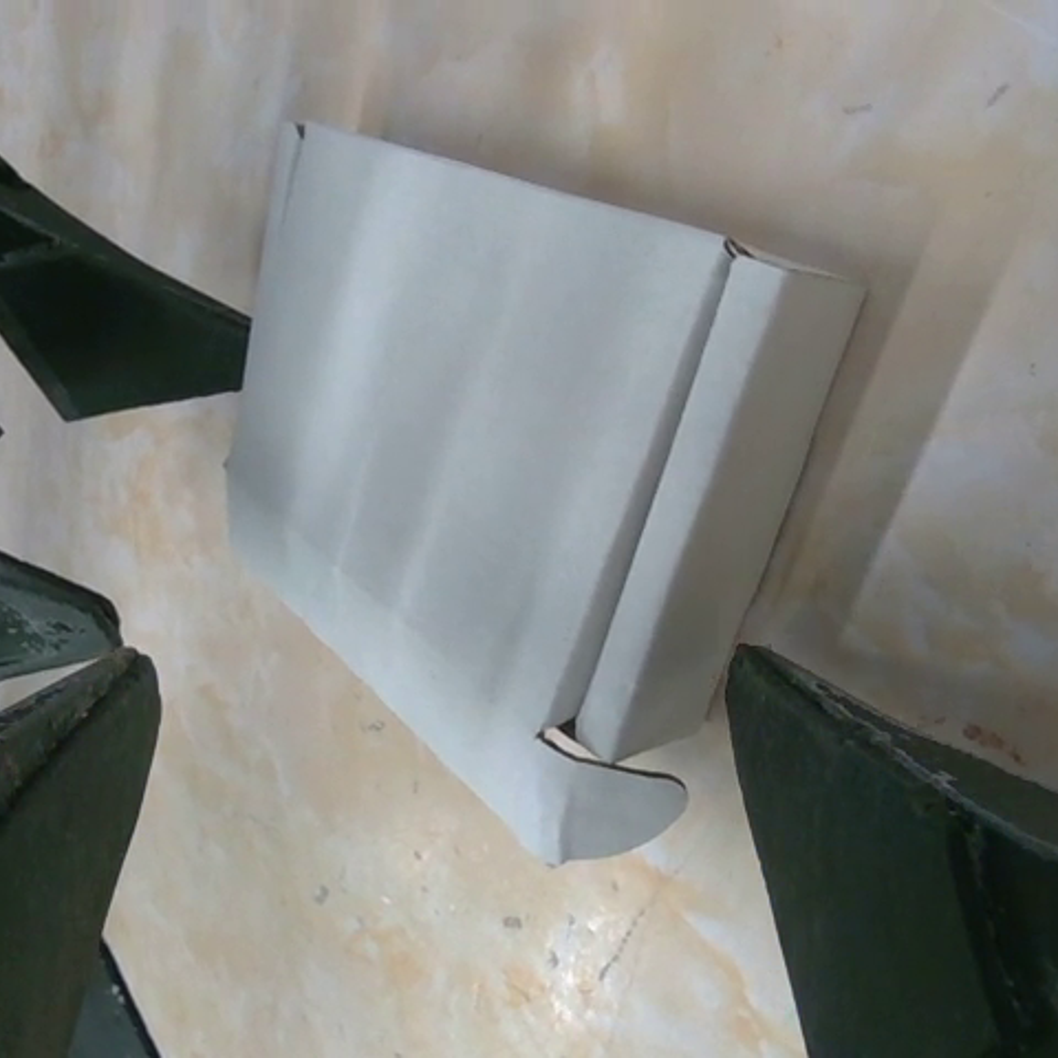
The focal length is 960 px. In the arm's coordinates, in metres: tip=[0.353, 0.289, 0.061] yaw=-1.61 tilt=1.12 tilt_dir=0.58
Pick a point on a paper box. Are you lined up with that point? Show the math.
Paper box: pixel (541, 369)
Spot straight below the gripper: (507, 657)
Error right in the image ≈ 0.007 m
Error up in the image ≈ 0.046 m
Image right, in the arm's axes = (cos(yaw), sin(yaw)) = (cos(-1.61), sin(-1.61)) = (-0.039, -0.999)
Image up, in the arm's axes = (-sin(yaw), cos(yaw)) = (0.999, -0.039)
Move = error right × image right + error up × image up = 0.007 × (-0.039, -0.999) + 0.046 × (0.999, -0.039) = (0.046, -0.009) m
New position = tip + move = (0.353, 0.289) + (0.046, -0.009) = (0.399, 0.280) m
Distance to move = √(0.046² + (-0.009)²) = 0.047 m
Lined up (within 0.02 m)? 0.047 ≥ 0.02, so no
